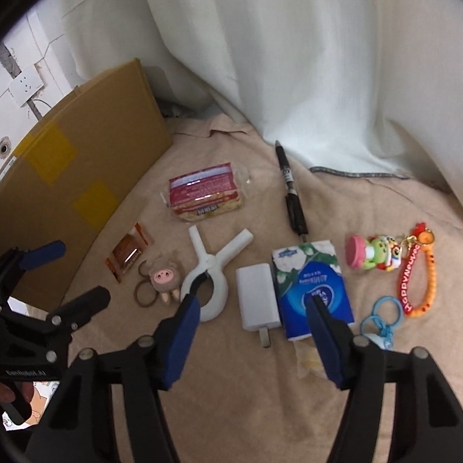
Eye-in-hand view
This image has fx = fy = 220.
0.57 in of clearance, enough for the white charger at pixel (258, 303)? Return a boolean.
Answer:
false
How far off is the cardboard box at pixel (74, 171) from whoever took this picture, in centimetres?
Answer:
17.4
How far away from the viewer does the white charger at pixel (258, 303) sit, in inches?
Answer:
5.8
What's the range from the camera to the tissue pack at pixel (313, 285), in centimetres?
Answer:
15.3
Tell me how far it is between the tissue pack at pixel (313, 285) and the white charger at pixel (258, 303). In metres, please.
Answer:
0.042
